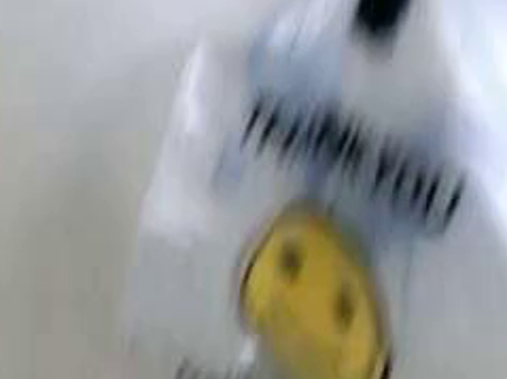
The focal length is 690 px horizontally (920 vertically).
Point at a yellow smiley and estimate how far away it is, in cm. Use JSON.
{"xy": [310, 299], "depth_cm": 43.6}
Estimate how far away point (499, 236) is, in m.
0.334
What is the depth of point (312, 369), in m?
0.434
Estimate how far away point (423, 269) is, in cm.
37.1
